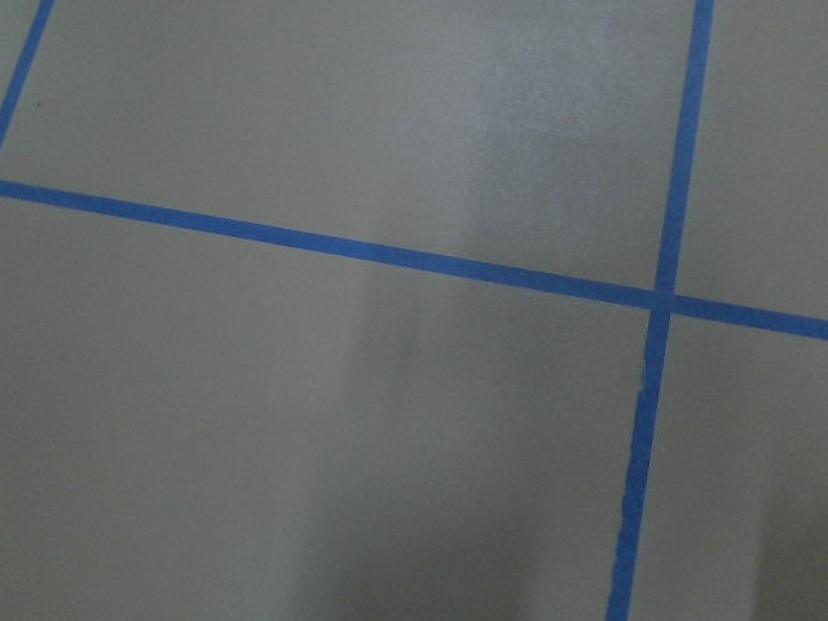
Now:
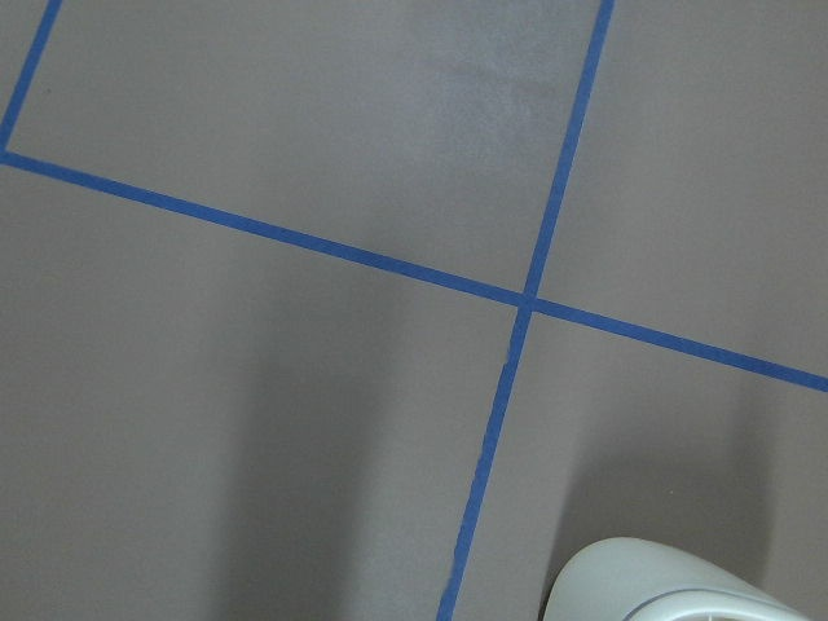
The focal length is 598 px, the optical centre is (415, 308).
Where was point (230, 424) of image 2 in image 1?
[268, 501]
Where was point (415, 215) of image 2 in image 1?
[493, 201]
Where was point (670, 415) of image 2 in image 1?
out of view
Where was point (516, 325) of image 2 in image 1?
[652, 332]
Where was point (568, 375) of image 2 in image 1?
[736, 401]
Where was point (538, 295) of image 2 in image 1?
[676, 292]
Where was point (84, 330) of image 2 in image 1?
[82, 387]
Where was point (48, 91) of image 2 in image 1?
[38, 104]
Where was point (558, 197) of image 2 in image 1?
[687, 156]
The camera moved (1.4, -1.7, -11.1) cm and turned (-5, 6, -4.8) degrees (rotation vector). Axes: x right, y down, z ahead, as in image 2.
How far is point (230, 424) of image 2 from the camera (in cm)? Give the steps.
Same point in image 1: (268, 501)
Lens distortion: small
With the camera's turn undone = (268, 501) rotated by (5, -6, 4.8) degrees = (190, 435)
Disparity in x = 190 - 230 = -40 px
Pixels from centre = 190 - 415 = -225 px
Depth = (focal length · move right - pixels from centre · move ahead) / disparity = (598 · 1.4 - (-225) · (-11.1)) / (-40) = (837.2 - 2497.5) / (-40) = -1660.3 / (-40) = 41.5 cm
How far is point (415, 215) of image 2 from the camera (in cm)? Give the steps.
Same point in image 1: (493, 201)
Lens distortion: small
With the camera's turn undone = (493, 201) rotated by (5, -6, 4.8) degrees = (442, 152)
Disparity in y = 152 - 215 = -63 px
Pixels from centre = 152 - 308 = -156 px
Depth = (focal length · move down - pixels from centre · move ahead) / disparity = (598 · (-1.7) - (-156) · (-11.1)) / (-63) = (-1016.6 - 1731.6) / (-63) = -2748.2 / (-63) = 43.6 cm
